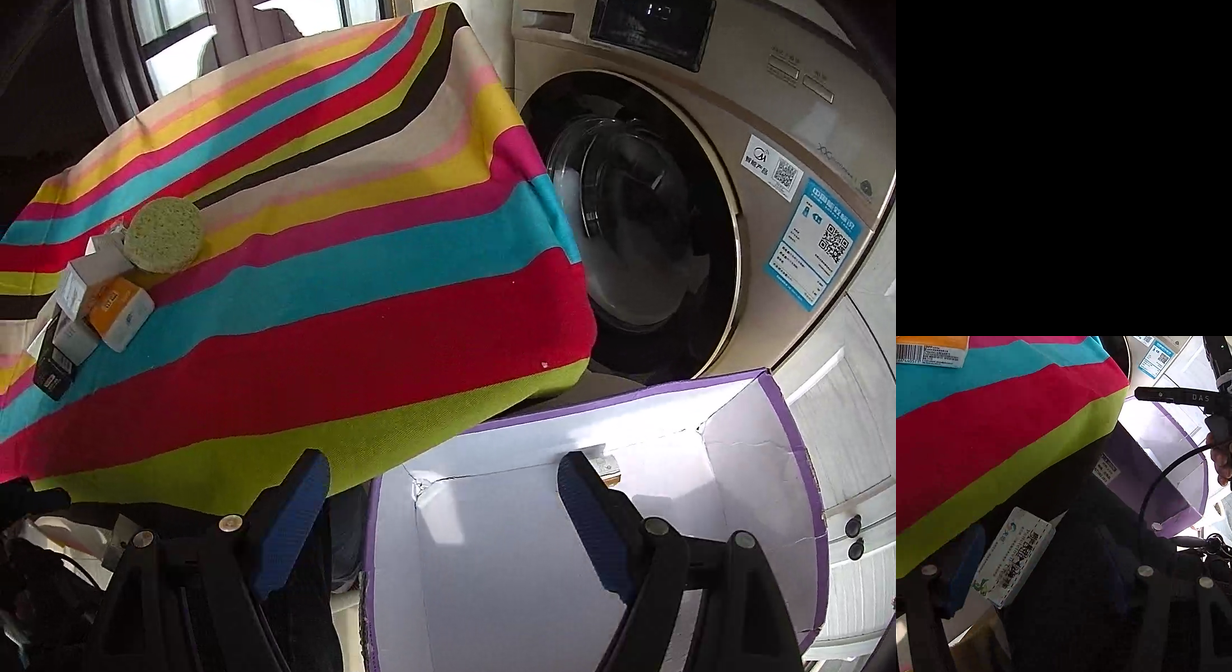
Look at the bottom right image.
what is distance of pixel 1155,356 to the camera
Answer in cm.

47.0 centimeters

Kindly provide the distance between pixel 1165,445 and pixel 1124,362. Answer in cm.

25.7 centimeters

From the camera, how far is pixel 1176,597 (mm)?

64 millimeters

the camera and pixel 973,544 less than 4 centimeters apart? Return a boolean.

false

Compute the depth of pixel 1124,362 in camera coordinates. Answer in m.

0.503 meters

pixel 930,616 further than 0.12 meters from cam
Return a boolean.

false

